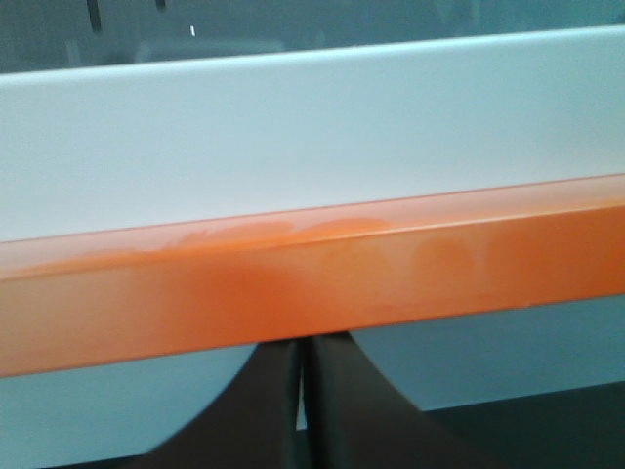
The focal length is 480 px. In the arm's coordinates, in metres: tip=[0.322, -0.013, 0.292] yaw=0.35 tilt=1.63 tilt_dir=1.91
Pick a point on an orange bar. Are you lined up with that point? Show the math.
Orange bar: at (94, 298)
Spot straight below the gripper: (301, 332)
Gap right in the picture ~ -0.040 m
Gap up in the picture ~ -0.018 m (as if seen from straight overhead; perspective puts the point's pixel above the landing spot)
Picture right, in the arm's axes = (cos(yaw), sin(yaw)) = (cos(0.35), sin(0.35)) = (0.939, 0.343)
Picture up, in the arm's axes = (-sin(yaw), cos(yaw)) = (-0.343, 0.939)
Move = gap right * picture right + gap up * picture up = -0.040 * (0.939, 0.343) + (-0.018) * (-0.343, 0.939) = (-0.031, -0.031) m
Goal = tip + move = (0.322, -0.013) + (-0.031, -0.031) = (0.291, -0.044) m
Distance to move = sqrt((-0.031)**2 + (-0.031)**2) = 0.044 m
Lined up (within 0.02 m)? 0.044 >= 0.02, so no
